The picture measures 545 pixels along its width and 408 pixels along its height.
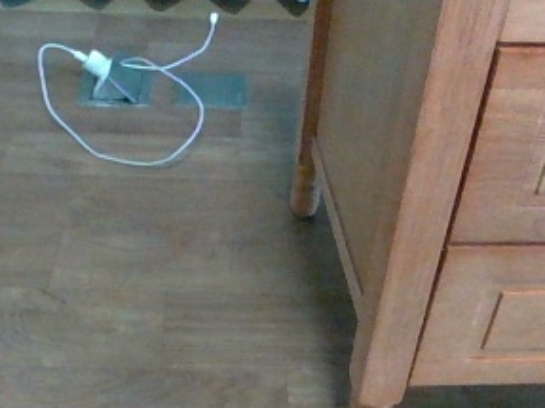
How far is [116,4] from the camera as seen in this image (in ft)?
5.012

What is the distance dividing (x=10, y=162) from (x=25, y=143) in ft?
0.174

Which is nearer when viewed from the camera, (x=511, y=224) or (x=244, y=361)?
(x=511, y=224)

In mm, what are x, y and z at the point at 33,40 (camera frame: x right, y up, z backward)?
(-447, 305, -1378)

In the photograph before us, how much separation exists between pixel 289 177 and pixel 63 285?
1.179 ft

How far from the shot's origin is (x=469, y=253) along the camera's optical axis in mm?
543

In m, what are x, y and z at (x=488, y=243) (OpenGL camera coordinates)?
(0.149, -0.027, -0.538)

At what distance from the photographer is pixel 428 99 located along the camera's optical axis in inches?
18.05

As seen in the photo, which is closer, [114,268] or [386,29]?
[386,29]

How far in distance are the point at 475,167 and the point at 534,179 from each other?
0.142 ft

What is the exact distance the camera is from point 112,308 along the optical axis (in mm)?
843

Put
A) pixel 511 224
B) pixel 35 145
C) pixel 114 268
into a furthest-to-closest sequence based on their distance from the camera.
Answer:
pixel 35 145
pixel 114 268
pixel 511 224

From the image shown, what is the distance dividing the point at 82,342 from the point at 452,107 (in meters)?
0.502

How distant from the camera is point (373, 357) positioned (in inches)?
23.91

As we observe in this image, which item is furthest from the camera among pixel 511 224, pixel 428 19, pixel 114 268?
pixel 114 268

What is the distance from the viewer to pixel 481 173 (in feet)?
1.640

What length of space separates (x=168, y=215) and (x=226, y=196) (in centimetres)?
9.0

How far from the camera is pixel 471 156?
1.612ft

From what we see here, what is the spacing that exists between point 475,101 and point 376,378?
262mm

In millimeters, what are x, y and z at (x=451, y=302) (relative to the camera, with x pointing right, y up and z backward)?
(130, -72, -571)

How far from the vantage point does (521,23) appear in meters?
0.435

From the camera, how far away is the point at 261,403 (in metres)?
0.754

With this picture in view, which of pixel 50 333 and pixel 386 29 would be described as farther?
pixel 50 333
